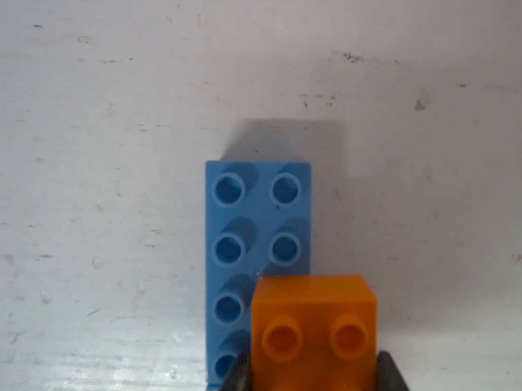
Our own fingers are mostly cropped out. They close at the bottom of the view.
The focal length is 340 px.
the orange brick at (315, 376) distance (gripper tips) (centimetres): 1.1
